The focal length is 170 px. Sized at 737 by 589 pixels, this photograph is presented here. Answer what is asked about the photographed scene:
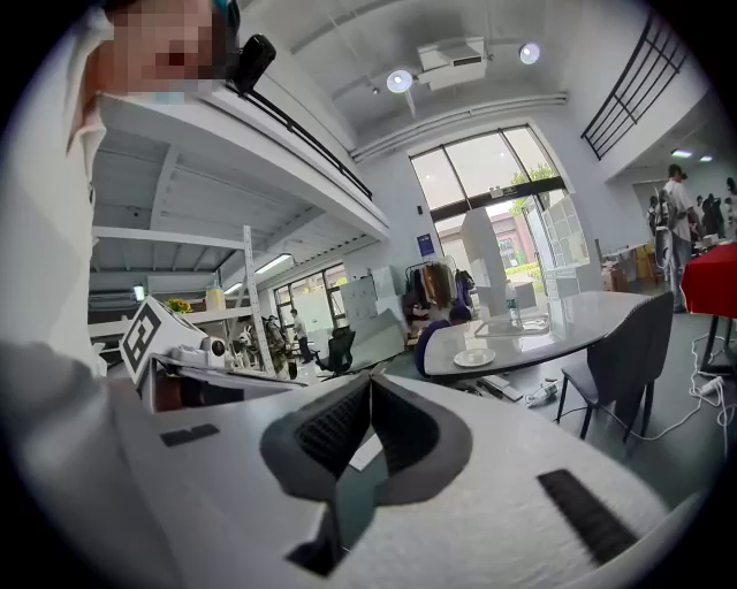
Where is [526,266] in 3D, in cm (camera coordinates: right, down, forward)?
(374.8, -52.8, 338.7)

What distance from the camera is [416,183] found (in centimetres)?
378.4

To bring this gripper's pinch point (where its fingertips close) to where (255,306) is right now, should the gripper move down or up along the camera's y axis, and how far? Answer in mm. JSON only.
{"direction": "down", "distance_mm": 63}

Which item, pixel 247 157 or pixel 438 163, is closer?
pixel 247 157

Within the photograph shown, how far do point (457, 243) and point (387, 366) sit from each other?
10.208 feet

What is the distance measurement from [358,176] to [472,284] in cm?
386.2

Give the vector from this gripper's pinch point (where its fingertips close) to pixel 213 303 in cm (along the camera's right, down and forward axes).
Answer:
(-93.2, 3.7, 71.0)

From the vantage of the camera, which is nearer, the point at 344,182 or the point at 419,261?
the point at 344,182

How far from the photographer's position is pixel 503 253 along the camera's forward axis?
3.605m

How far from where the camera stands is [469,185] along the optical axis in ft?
11.565

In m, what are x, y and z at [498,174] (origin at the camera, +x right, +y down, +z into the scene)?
(3.042, -2.760, 3.213)

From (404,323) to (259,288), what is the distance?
5253mm

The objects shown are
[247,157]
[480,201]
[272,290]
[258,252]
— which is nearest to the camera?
[247,157]

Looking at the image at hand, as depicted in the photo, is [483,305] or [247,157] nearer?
[247,157]

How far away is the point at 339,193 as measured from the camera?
7.108ft

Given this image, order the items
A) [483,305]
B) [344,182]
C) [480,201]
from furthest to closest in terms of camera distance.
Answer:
[480,201] > [483,305] > [344,182]

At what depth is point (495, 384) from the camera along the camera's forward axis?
125.2 centimetres

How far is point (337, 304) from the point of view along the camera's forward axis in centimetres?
493.7

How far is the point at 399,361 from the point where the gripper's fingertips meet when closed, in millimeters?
2923

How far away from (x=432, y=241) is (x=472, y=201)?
1421 millimetres

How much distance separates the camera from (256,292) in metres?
0.984

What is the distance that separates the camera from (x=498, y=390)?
118.4cm

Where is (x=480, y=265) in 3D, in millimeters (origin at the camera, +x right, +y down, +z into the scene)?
(1574, -333, 2278)

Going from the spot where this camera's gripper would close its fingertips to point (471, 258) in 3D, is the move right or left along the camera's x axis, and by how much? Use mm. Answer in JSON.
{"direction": "right", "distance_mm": 1701}

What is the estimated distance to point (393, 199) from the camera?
3.998 m

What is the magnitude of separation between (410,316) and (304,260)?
339.3 cm

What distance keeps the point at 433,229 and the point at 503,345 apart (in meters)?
3.537
